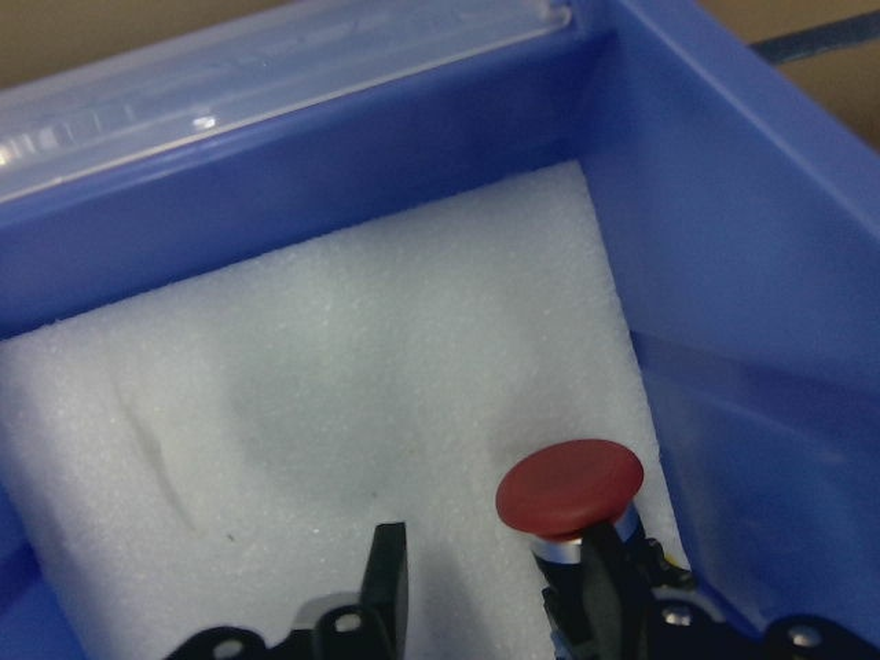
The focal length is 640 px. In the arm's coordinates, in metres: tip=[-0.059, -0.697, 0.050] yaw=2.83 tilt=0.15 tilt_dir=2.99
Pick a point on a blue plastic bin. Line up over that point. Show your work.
Blue plastic bin: pixel (737, 200)
Going straight down, the gripper lands at: (474, 524)
Offset right in the picture ≈ 0.037 m
Offset up in the picture ≈ 0.084 m
Picture right, in the arm's axes = (cos(yaw), sin(yaw)) = (cos(2.83), sin(2.83)) = (-0.952, 0.307)
Picture up, in the arm's axes = (-sin(yaw), cos(yaw)) = (-0.307, -0.952)
Move = offset right × picture right + offset up × picture up = 0.037 × (-0.952, 0.307) + 0.084 × (-0.307, -0.952) = (-0.061, -0.069) m
New position = tip + move = (-0.059, -0.697) + (-0.061, -0.069) = (-0.120, -0.766) m
Distance to move = √((-0.061)² + (-0.069)²) = 0.092 m
Lined up before moving (within 0.02 m)? 0.092 ≥ 0.02, so no
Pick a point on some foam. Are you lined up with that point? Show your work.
Foam: pixel (215, 432)
Going straight down, the gripper lands at: (474, 524)
Offset right in the picture ≈ -0.070 m
Offset up in the picture ≈ 0.031 m
Picture right, in the arm's axes = (cos(yaw), sin(yaw)) = (cos(2.83), sin(2.83)) = (-0.952, 0.307)
Picture up, in the arm's axes = (-sin(yaw), cos(yaw)) = (-0.307, -0.952)
Move = offset right × picture right + offset up × picture up = -0.070 × (-0.952, 0.307) + 0.031 × (-0.307, -0.952) = (0.057, -0.051) m
New position = tip + move = (-0.059, -0.697) + (0.057, -0.051) = (-0.002, -0.748) m
Distance to move = √(0.057² + (-0.051)²) = 0.076 m
Lined up (within 0.02 m)? 0.076 ≥ 0.02, so no
